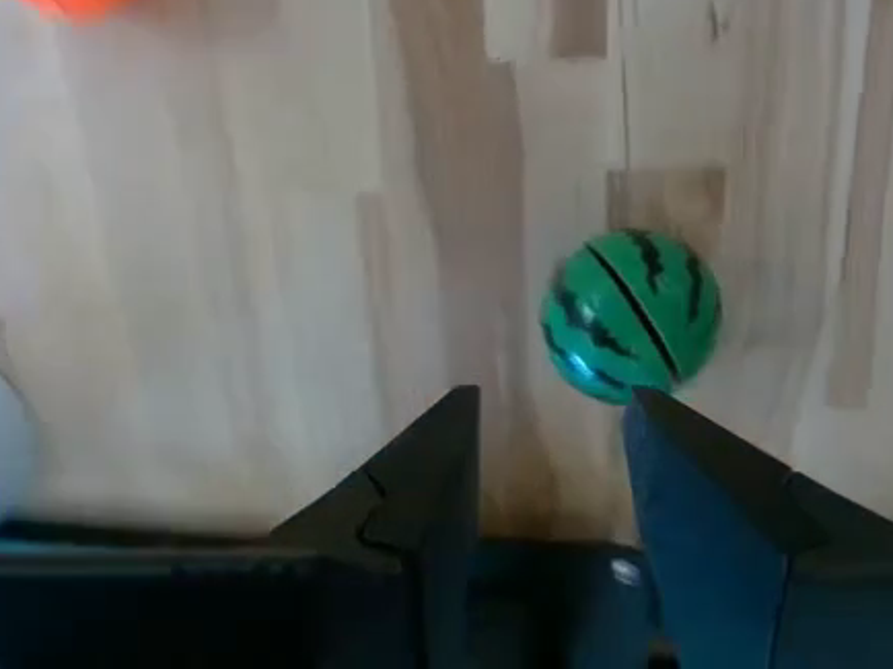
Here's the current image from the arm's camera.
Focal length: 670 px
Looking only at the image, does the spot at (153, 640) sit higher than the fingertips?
No.
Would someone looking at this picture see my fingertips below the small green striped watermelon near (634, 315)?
Yes.
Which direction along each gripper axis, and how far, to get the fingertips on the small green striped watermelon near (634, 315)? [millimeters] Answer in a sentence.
Move the gripper 31mm right, 21mm down and 104mm forward.
